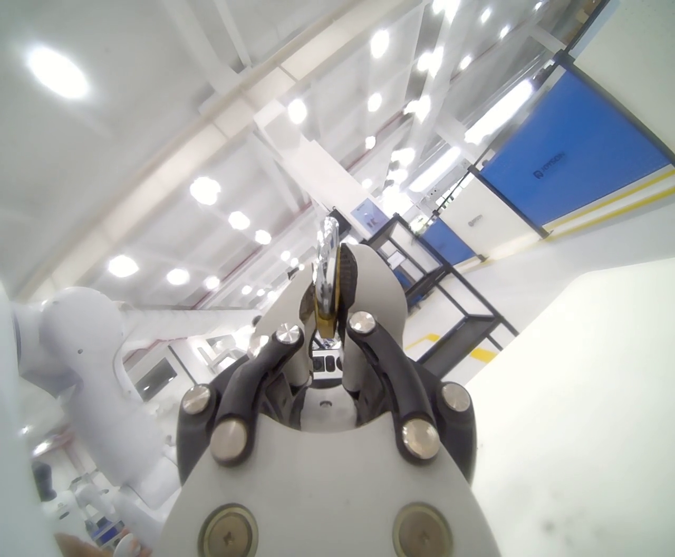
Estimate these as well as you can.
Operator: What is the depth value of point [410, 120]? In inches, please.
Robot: 192.7 in
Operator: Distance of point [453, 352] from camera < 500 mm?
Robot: no
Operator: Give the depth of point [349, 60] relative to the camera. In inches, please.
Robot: 132.6 in
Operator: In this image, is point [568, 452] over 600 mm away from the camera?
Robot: no
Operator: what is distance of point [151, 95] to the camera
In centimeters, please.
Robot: 232.2 cm
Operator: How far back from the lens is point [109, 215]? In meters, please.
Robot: 2.695 m
